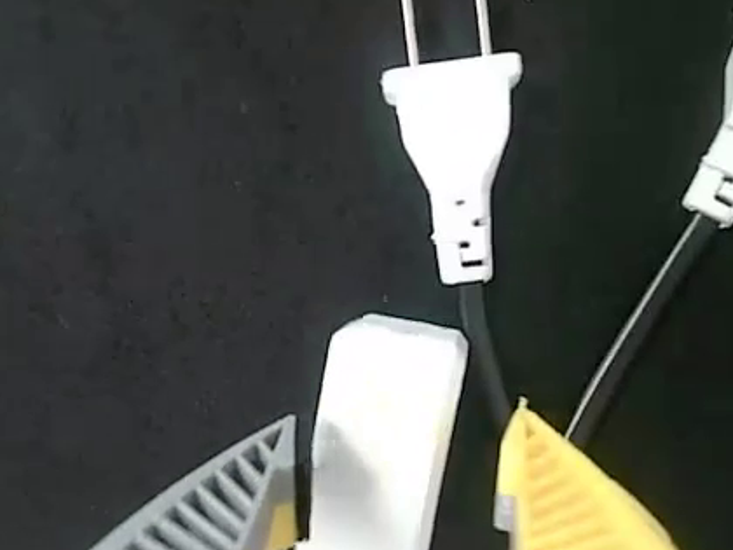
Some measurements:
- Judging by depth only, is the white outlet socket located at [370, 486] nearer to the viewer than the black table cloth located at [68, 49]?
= yes
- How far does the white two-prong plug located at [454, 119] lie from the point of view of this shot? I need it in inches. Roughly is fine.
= 5
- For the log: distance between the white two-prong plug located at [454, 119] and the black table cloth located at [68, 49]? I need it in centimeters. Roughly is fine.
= 8
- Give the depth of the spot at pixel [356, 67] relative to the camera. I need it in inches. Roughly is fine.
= 6
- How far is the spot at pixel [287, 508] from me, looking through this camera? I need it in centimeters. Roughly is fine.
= 11
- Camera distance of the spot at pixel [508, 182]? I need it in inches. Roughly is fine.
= 6
